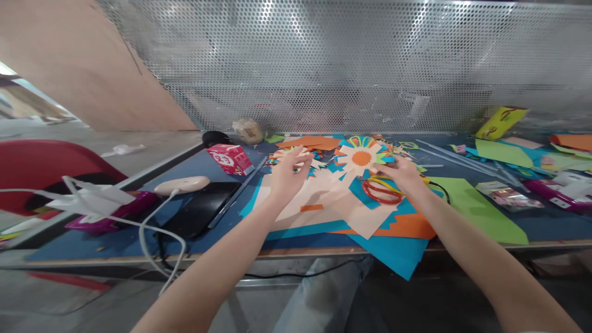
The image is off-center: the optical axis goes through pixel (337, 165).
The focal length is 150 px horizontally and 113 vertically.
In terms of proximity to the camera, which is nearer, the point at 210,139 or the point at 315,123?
the point at 210,139

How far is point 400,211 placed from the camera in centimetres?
30.8

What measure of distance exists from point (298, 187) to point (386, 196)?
0.667 feet

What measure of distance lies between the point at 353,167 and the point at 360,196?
0.316ft

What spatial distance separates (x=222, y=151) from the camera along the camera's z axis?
354 mm

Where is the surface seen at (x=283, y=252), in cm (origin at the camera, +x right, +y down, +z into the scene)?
(-9.0, 19.2, 24.3)

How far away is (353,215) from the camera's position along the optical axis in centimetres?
29.8

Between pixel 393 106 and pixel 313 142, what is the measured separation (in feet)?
1.978

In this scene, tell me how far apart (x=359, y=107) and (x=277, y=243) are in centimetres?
87.4

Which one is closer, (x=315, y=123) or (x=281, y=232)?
(x=281, y=232)

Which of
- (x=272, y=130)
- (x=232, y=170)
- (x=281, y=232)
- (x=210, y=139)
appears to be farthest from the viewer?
(x=272, y=130)

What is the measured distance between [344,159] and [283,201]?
15.7 cm

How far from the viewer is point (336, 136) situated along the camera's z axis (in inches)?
26.16

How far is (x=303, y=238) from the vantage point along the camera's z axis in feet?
0.848

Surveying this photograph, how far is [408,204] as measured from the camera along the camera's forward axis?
1.061ft

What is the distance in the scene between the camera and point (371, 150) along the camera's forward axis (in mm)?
306

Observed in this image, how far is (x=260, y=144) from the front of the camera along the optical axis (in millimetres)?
593

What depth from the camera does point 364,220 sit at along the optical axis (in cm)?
28.8

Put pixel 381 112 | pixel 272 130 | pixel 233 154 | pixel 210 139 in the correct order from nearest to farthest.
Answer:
pixel 233 154 → pixel 210 139 → pixel 272 130 → pixel 381 112

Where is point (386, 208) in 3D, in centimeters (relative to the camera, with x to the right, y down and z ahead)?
(10.3, 12.4, 31.2)

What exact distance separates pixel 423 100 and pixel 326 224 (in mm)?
1029

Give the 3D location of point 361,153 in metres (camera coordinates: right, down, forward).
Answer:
(0.049, -0.031, 0.307)
